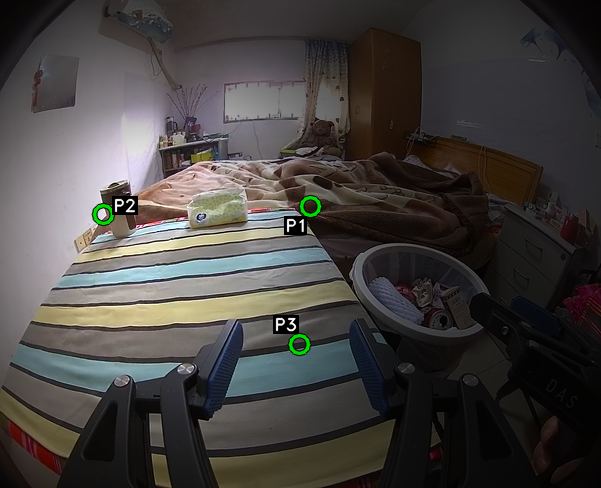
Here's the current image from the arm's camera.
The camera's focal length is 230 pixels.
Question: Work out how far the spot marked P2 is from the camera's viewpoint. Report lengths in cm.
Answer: 119.3

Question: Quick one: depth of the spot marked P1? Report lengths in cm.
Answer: 73.2

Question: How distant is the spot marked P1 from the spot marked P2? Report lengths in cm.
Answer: 151.8

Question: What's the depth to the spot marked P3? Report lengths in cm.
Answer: 23.1

